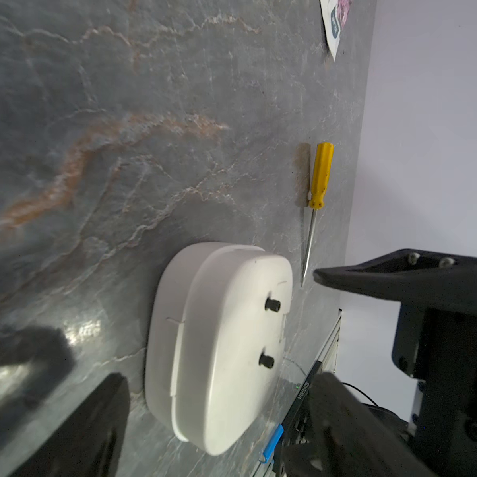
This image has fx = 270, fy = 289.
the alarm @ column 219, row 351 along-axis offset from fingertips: 1.5 cm.
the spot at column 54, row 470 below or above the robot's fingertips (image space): Below.
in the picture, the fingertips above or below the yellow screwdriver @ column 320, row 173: Below.
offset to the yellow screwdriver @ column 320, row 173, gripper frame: Right by 11.4 cm / up by 1.2 cm / forward by 22.7 cm.
